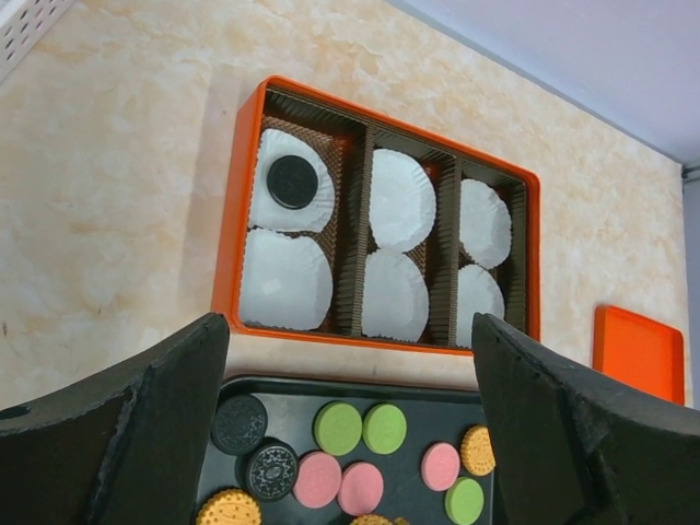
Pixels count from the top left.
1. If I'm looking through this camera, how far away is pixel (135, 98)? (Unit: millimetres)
366 millimetres
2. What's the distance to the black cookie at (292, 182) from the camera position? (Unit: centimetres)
41.2 centimetres
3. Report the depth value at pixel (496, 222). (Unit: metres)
0.526 metres
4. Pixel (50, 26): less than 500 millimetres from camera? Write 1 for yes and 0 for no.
1
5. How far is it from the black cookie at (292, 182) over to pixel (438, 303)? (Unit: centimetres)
17.9 centimetres
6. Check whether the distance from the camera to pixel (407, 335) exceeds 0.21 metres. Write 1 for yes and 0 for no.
1
